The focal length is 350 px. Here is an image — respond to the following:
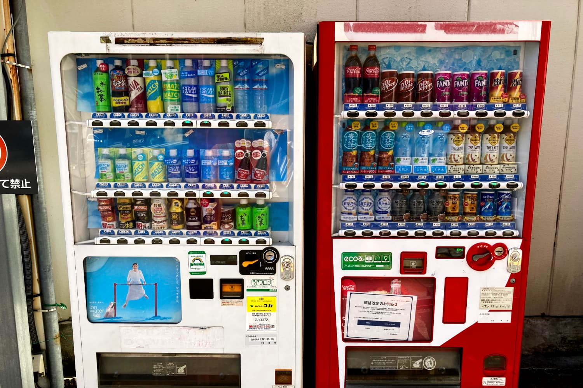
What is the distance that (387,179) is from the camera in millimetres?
2039

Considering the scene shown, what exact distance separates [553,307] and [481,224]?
170 centimetres

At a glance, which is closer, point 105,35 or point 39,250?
point 105,35

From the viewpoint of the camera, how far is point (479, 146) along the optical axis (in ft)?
6.97

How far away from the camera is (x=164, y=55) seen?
2.09 meters

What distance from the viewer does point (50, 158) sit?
2836mm

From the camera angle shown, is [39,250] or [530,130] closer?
[530,130]

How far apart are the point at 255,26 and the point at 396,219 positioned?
1.82m

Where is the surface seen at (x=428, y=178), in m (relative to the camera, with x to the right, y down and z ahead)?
(0.81, -0.09, 2.06)

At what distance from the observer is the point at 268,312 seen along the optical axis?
6.96 feet

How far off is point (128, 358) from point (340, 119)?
6.44 ft

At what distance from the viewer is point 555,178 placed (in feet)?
9.49

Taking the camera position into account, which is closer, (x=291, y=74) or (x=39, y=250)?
(x=291, y=74)

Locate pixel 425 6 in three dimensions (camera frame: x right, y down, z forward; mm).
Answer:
(1021, -1440, 2676)

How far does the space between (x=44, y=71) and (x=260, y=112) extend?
189cm

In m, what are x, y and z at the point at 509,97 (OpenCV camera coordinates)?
(1.27, -0.57, 2.05)

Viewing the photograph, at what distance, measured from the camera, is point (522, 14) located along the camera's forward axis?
2.70 m

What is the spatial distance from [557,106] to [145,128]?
313cm

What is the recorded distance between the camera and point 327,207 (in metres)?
2.06

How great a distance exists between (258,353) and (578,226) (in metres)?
2.85

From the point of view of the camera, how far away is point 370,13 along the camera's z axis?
2680 millimetres
